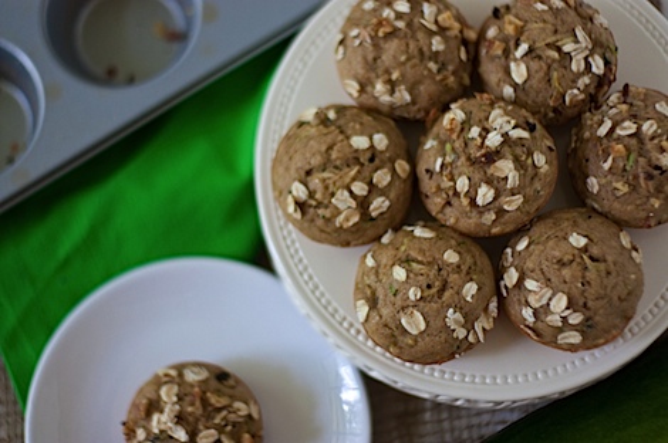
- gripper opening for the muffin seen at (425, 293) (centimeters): 7
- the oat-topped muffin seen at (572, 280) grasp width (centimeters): 7
